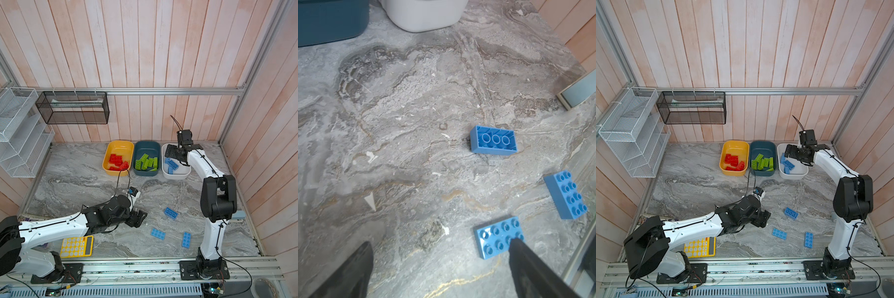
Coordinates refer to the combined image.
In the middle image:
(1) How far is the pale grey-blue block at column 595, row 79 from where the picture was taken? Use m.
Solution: 0.304m
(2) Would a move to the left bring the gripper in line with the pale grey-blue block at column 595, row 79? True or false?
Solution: false
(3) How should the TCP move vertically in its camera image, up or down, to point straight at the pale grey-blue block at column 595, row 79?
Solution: up
